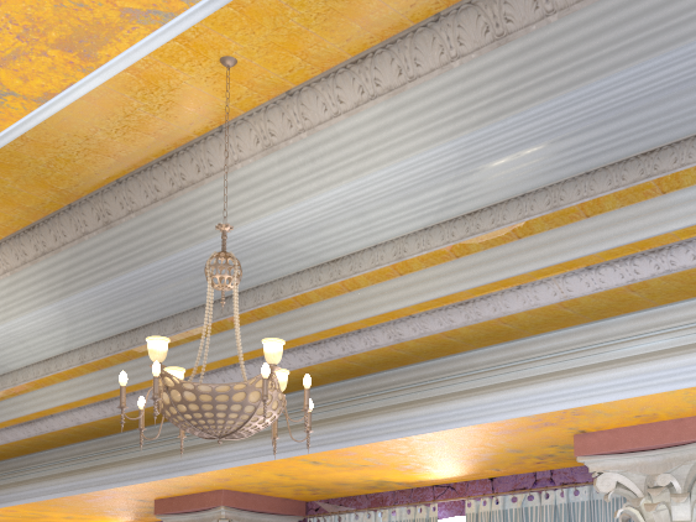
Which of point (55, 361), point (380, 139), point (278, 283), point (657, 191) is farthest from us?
point (55, 361)

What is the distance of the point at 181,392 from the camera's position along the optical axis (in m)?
5.24

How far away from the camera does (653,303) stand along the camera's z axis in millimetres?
6249

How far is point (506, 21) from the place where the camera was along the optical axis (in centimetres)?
552

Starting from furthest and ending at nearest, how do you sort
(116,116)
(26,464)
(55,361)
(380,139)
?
(26,464), (55,361), (116,116), (380,139)

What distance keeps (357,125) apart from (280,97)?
546 millimetres

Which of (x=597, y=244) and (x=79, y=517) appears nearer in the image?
(x=597, y=244)

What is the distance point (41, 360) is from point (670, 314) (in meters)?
5.48

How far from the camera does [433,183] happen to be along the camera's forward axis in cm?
631

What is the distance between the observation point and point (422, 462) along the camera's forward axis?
808cm

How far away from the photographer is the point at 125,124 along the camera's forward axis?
6849 mm

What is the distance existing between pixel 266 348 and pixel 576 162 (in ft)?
6.24

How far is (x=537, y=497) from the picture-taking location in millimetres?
8256

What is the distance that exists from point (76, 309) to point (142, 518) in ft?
12.8

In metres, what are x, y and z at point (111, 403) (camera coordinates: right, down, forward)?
(-2.01, 1.20, 9.05)

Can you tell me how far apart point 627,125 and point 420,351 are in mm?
2286

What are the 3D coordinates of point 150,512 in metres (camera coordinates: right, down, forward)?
(-2.13, 2.64, 11.10)

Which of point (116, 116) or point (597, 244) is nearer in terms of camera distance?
point (597, 244)

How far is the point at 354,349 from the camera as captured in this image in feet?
23.8

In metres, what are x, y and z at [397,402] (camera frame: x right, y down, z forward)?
(0.34, 0.96, 7.34)

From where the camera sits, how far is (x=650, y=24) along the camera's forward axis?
5.10 m

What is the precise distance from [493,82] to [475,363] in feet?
7.15

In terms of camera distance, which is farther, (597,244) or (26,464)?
(26,464)
